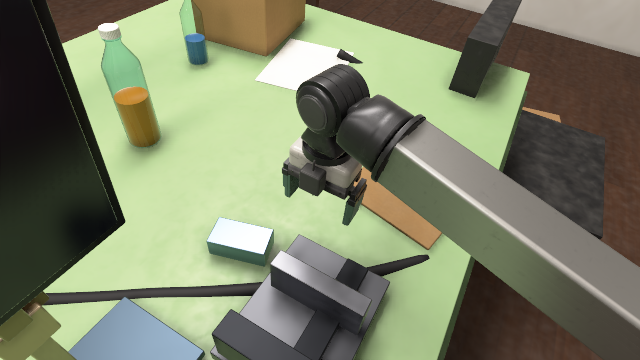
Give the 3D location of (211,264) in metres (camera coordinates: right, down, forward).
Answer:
(-0.188, 0.146, 0.648)

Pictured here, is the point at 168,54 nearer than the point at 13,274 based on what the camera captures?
No

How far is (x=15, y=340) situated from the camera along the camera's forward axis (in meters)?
0.286

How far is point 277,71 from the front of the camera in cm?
109.1

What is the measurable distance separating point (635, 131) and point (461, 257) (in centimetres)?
253.5

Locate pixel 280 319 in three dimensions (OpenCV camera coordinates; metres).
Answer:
(-0.060, 0.211, 0.565)

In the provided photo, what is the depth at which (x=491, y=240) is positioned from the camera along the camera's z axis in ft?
1.197

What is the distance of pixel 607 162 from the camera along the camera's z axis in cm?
219.2

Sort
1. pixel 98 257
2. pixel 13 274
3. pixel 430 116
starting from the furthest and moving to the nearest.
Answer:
1. pixel 430 116
2. pixel 98 257
3. pixel 13 274

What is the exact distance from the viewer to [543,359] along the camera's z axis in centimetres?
137.5

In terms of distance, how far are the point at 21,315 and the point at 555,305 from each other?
0.447 metres

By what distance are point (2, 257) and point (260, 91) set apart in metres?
0.863

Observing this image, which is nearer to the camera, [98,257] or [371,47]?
[98,257]

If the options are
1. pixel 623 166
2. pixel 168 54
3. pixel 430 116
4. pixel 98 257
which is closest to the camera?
pixel 98 257

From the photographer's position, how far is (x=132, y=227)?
687 mm

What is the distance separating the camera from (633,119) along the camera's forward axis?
2.531 m

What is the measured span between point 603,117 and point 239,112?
2644mm

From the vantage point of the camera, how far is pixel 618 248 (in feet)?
5.769

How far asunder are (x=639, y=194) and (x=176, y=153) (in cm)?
237.4

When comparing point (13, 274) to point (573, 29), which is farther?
point (573, 29)

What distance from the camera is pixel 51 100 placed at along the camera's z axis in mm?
182

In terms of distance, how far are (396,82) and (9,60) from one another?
1.041m

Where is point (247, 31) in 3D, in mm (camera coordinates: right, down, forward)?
(-215, -441, 1111)
